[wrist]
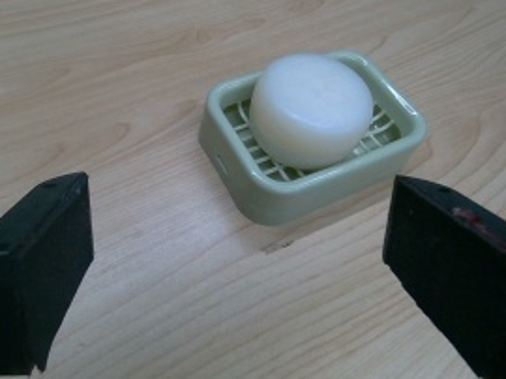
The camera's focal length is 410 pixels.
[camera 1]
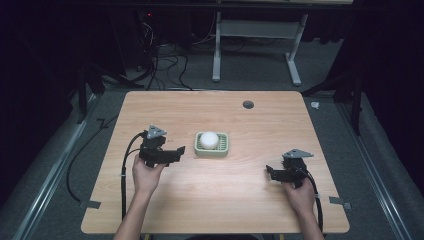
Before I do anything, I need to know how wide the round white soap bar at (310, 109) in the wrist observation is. Around 6.4 cm.
